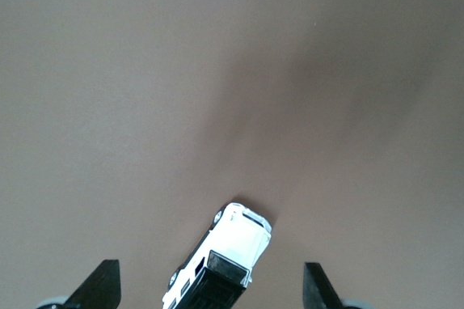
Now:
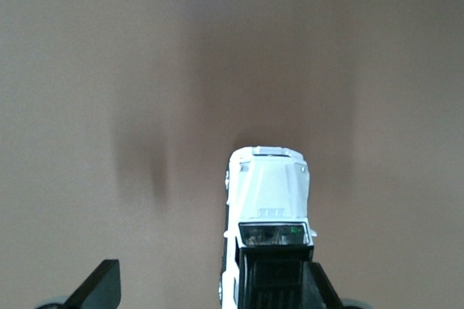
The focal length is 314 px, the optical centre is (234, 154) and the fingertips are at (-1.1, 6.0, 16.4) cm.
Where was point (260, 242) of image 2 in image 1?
[217, 269]
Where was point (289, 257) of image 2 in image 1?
[228, 287]
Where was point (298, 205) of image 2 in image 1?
[251, 259]
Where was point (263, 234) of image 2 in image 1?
[221, 264]
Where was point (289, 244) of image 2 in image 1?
[233, 280]
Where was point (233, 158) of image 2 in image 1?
[229, 207]
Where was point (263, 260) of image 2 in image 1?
[213, 281]
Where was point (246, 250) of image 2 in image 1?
[207, 269]
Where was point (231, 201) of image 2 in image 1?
[213, 233]
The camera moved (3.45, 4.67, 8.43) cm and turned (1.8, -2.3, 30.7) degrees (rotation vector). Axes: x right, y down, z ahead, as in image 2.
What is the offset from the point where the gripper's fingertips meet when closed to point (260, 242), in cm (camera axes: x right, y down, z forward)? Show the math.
Match in image 1: (217, 269)
Lens distortion: small
Corrected for the turn = (217, 269) rotated by (-1.8, 2.3, -30.7) degrees = (293, 269)
Shift in x = 293 - 260 = 33 px
Pixels from centre = 293 - 234 = 59 px
Depth = (focal length * move right - pixels from centre * move ahead) / shift = (314 * 3.45 - 59 * 8.43) / 33 = (1083.3 - 497.37) / 33 = 585.93 / 33 = 17.8 cm
Right of the camera = (x - centre x) * depth / focal length = (260 - 234) * 17.8 / 314 = 1.5 cm
Down from the camera = (y - centre y) * depth / focal length = (242 - 154) * 17.8 / 314 = 5.0 cm
Offset = (right, down, depth) - fingertips = (1.5, 5.0, 17.8) - (-1.1, 6.0, 16.4) = (2.6, -1.0, 1.4) cm
Between the fingers? maybe
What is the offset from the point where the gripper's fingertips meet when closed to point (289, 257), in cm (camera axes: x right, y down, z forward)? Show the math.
Match in image 1: (228, 287)
Lens distortion: small
Corrected for the turn = (228, 287) rotated by (-1.8, 2.3, -30.7) degrees = (313, 280)
Shift in x = 313 - 289 = 24 px
Pixels from centre = 313 - 234 = 79 px
Depth = (focal length * move right - pixels from centre * move ahead) / shift = (314 * 3.45 - 79 * 8.43) / 24 = (1083.3 - 665.97) / 24 = 417.33 / 24 = 17.4 cm
Right of the camera = (x - centre x) * depth / focal length = (289 - 234) * 17.4 / 314 = 3.0 cm
Down from the camera = (y - centre y) * depth / focal length = (257 - 154) * 17.4 / 314 = 5.7 cm
Offset = (right, down, depth) - fingertips = (3.0, 5.7, 17.4) - (-1.1, 6.0, 16.4) = (4.1, -0.3, 1.0) cm
Between the fingers? maybe
